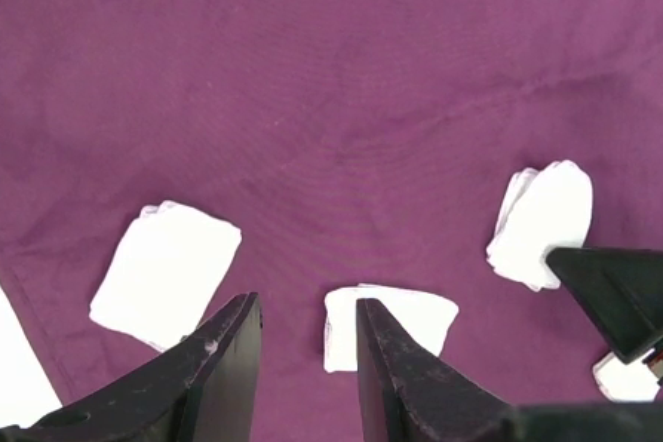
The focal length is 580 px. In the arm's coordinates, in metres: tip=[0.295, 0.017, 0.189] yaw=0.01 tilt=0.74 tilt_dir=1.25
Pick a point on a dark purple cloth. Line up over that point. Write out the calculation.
Dark purple cloth: pixel (322, 63)
Going straight down, the gripper lands at: (225, 212)
Error right in the image ≈ 0.054 m
Error up in the image ≈ 0.079 m
Image right, in the arm's axes = (cos(yaw), sin(yaw)) = (cos(0.01), sin(0.01)) = (1.000, 0.010)
Image up, in the arm's axes = (-sin(yaw), cos(yaw)) = (-0.010, 1.000)
Move = error right × image right + error up × image up = 0.054 × (1.000, 0.010) + 0.079 × (-0.010, 1.000) = (0.053, 0.080) m
Target = tip + move = (0.295, 0.017) + (0.053, 0.080) = (0.348, 0.097) m
Distance to move = √(0.053² + 0.080²) = 0.096 m
Lined up before moving (within 0.02 m)? 0.096 ≥ 0.02, so no
